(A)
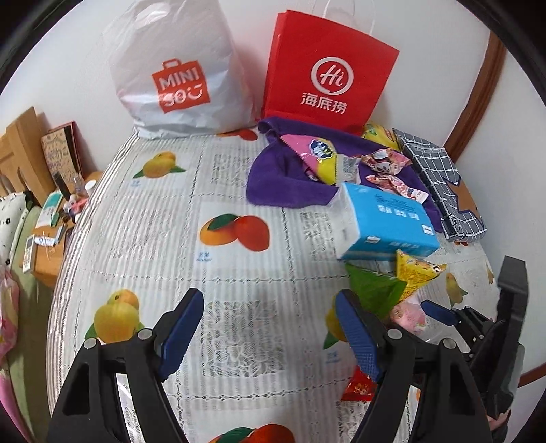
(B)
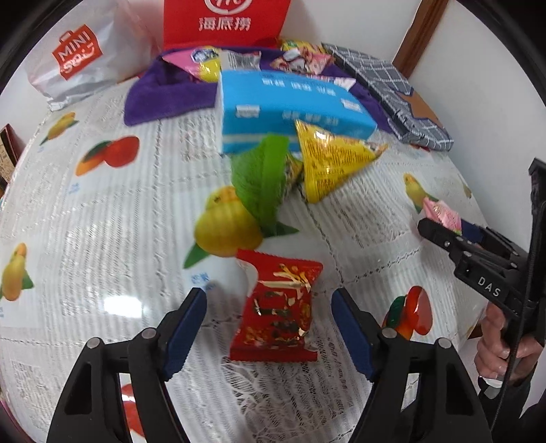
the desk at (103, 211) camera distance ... 0.137 metres
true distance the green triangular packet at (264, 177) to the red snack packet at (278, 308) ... 0.076 metres
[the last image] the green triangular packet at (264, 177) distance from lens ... 0.122 metres
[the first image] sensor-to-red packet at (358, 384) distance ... 0.154 metres
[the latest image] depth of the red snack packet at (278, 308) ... 0.112 metres
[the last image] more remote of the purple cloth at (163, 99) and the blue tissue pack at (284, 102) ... the purple cloth
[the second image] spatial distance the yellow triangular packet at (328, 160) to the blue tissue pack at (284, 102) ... 0.062 metres
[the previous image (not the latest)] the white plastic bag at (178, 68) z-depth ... 0.228 metres
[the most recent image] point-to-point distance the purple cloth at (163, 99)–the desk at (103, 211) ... 0.140 metres
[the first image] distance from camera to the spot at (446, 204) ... 0.323 metres
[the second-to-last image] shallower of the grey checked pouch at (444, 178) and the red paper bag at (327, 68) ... the red paper bag
